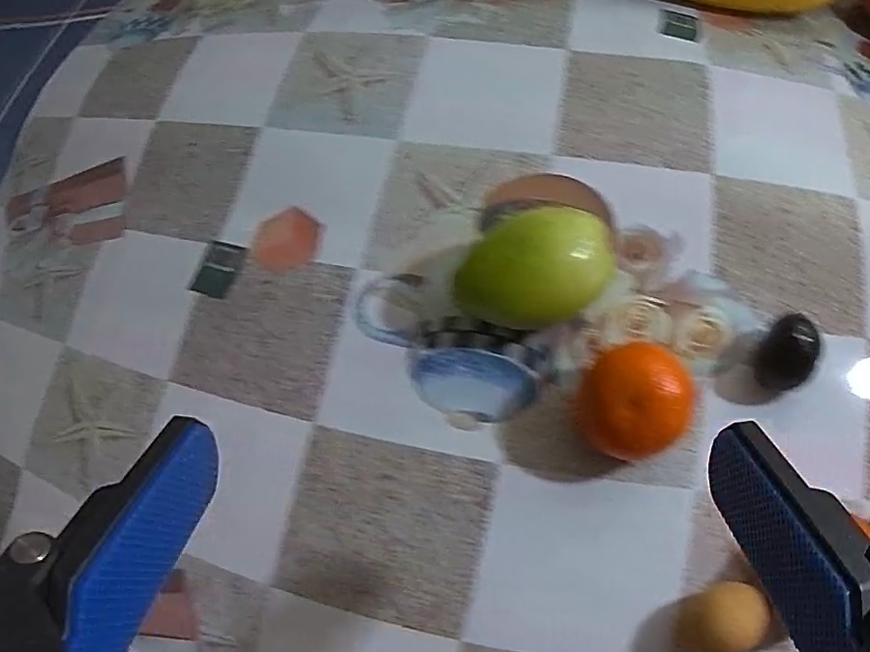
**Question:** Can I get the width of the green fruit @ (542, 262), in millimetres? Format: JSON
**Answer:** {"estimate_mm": 38}

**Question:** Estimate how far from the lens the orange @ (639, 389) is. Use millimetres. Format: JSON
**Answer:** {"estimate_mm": 165}

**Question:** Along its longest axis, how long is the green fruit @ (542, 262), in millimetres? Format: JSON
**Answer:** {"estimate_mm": 54}

